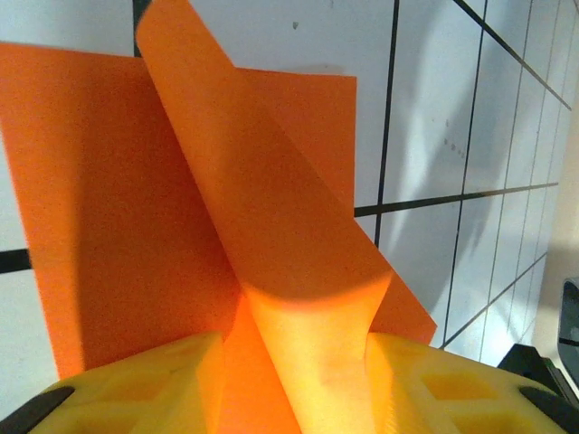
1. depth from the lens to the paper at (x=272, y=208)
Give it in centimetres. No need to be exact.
about 8 cm
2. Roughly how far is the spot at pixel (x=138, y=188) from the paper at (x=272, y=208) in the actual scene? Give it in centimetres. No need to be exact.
about 3 cm
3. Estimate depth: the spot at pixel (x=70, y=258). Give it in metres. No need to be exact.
about 0.07 m
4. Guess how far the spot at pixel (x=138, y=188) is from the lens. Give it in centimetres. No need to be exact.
about 8 cm
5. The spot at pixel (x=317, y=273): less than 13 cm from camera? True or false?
true
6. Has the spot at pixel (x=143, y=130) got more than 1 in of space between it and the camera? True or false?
true
